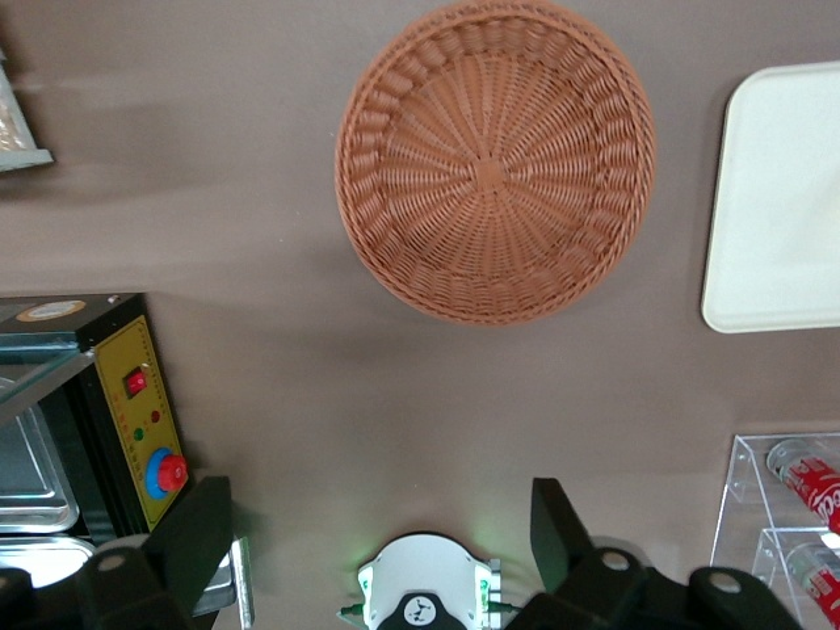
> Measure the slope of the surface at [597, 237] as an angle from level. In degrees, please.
55
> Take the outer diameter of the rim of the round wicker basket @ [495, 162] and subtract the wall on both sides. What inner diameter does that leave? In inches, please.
10.8
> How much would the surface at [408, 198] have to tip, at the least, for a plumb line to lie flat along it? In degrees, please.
86
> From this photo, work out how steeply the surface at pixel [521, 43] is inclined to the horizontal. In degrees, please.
59
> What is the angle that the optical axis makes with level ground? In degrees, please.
69
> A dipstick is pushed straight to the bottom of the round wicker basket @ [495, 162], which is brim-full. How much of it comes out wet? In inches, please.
1.9
